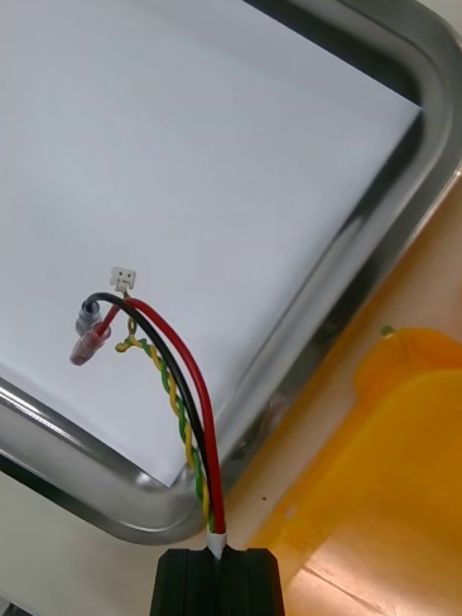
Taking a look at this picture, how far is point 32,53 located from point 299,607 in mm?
314

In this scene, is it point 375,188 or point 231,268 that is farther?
point 231,268

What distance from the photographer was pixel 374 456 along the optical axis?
0.566ft

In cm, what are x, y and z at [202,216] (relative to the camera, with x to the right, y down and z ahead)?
(-1.3, -4.1, 22.3)

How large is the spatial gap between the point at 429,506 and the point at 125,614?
0.196 metres

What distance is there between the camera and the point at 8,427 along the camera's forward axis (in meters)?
0.251

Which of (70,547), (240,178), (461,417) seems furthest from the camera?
(70,547)

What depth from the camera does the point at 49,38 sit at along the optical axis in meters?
0.211

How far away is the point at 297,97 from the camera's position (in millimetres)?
202

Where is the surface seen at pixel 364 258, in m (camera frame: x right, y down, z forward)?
(0.050, -0.019, 0.190)

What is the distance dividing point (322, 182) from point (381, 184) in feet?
0.080

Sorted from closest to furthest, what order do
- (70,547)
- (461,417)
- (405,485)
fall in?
(461,417), (405,485), (70,547)

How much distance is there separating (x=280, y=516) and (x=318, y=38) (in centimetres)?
18.4

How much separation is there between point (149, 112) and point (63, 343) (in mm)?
120

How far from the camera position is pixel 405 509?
0.826 feet

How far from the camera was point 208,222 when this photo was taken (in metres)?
0.223

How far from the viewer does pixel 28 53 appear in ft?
0.701

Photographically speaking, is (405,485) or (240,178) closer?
(240,178)

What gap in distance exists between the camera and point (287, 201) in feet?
0.704

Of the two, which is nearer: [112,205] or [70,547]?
[112,205]

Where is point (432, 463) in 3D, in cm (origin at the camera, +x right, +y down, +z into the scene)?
(9.8, 7.6, 24.3)

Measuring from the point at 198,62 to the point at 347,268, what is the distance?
10.3 cm

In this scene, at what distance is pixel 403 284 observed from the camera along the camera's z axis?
0.729 feet
